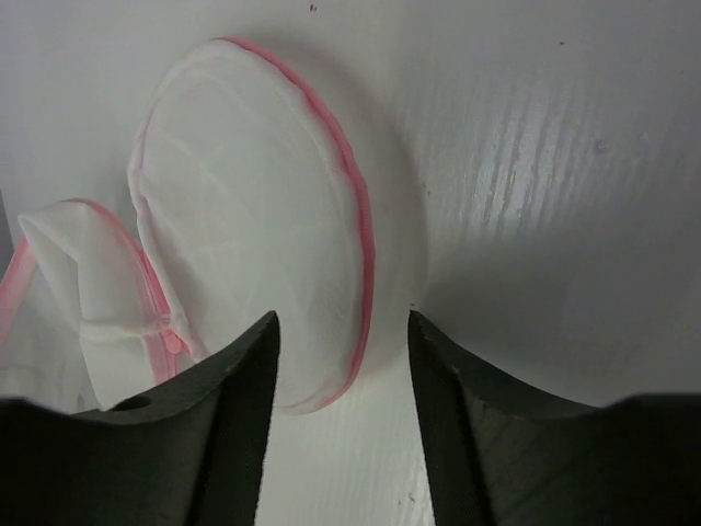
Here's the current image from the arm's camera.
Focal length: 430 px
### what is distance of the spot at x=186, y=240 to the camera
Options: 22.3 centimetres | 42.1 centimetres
22.3 centimetres

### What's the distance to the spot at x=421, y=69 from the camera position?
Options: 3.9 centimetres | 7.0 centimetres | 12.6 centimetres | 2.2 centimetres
12.6 centimetres

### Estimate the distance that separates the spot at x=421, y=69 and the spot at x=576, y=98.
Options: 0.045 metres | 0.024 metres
0.045 metres

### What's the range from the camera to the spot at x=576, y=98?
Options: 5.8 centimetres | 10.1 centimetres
10.1 centimetres

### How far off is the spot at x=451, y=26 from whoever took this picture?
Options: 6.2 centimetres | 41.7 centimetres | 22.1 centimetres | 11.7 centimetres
11.7 centimetres

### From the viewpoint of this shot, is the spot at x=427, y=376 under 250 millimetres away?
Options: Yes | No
Yes

